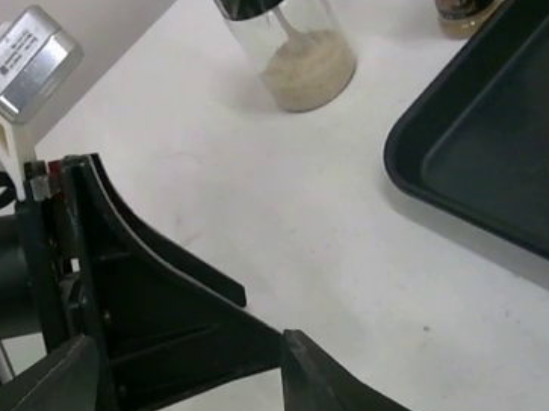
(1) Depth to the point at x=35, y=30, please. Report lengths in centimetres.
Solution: 22.9 centimetres
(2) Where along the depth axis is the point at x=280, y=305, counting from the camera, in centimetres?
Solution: 35.2 centimetres
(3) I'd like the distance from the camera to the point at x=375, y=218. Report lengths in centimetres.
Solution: 35.8 centimetres
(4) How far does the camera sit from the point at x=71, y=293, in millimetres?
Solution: 212 millimetres
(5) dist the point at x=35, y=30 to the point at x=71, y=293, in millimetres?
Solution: 103 millimetres
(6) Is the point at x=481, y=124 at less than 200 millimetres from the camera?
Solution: no
